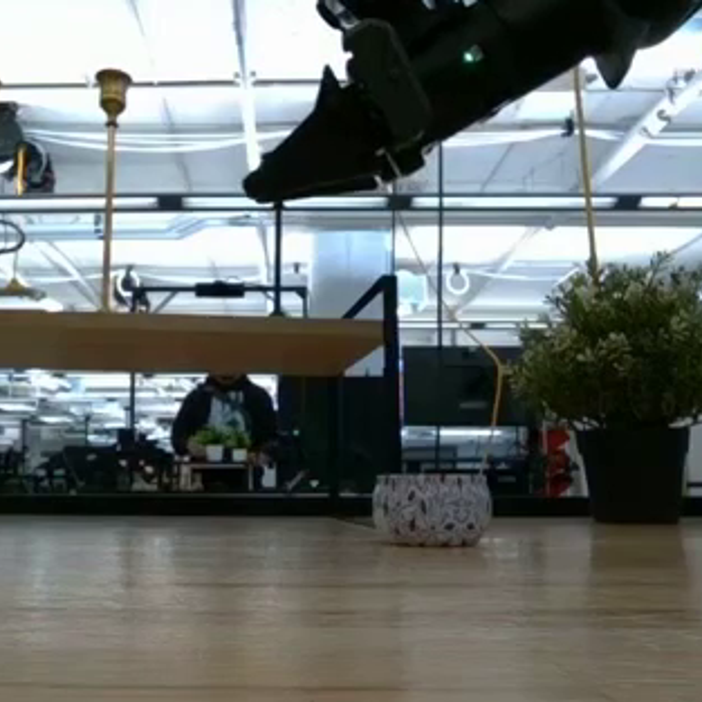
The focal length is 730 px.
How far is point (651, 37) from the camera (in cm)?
41.4
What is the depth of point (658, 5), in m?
0.386
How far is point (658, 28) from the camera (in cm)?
40.5
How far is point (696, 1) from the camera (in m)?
0.401
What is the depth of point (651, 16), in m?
0.396
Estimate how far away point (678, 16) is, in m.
0.401
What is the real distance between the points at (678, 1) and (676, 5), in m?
0.004
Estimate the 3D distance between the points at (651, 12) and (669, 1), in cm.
1.1
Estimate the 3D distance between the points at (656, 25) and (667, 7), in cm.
1.6
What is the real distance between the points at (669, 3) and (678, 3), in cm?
0.5
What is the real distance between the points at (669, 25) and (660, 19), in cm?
1.7
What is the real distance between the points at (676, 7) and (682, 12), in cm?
1.3
